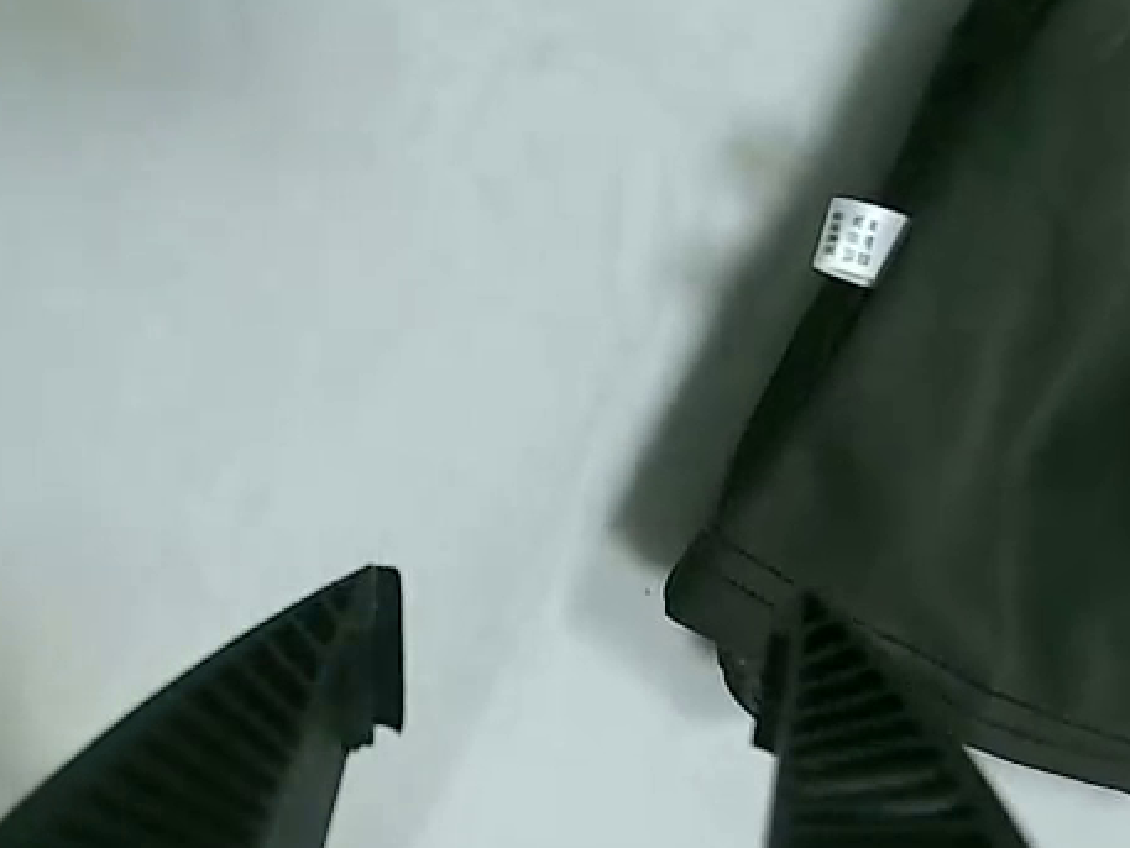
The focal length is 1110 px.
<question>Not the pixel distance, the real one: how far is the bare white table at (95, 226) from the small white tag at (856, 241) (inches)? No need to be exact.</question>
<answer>6 in</answer>
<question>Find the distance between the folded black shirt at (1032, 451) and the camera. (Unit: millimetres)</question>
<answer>238 mm</answer>
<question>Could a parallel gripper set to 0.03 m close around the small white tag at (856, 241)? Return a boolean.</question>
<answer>true</answer>
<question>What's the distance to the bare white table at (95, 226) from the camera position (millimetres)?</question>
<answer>218 mm</answer>
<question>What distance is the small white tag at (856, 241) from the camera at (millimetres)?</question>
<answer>211 mm</answer>
